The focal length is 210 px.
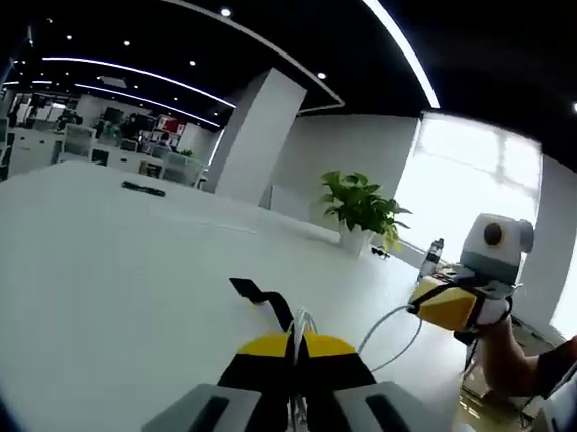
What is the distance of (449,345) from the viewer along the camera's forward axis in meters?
0.27

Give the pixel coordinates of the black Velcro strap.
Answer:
[266, 299]

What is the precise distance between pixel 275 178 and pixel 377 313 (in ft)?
13.24

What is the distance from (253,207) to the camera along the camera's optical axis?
1.12 m

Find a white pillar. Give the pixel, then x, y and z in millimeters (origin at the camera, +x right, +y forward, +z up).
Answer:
(254, 134), at (-467, 2749, 1118)

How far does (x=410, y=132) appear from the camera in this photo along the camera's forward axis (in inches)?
90.42

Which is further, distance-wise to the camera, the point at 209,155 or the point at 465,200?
the point at 209,155

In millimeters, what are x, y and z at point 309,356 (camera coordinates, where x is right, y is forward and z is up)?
(8, 72, -56)

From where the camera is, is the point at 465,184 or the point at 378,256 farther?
the point at 465,184

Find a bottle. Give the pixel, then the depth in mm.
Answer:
(430, 257), 882 mm

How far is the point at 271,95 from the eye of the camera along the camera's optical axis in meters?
2.67

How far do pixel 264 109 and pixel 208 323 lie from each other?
3.00 meters

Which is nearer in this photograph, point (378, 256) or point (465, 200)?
point (378, 256)

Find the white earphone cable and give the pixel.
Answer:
[299,323]

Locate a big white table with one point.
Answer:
(90, 273)

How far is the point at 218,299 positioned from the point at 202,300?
0.072 feet

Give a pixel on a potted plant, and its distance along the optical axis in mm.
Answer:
(362, 210), 857 mm

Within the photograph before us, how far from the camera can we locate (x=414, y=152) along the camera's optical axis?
7.443 feet

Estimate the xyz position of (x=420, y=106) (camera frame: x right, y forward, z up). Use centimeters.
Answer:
(178.3, 222.8, 155.5)

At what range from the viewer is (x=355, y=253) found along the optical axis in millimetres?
887

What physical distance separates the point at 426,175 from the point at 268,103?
2260 millimetres

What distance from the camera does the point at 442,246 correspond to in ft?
2.81

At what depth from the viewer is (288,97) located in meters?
2.81
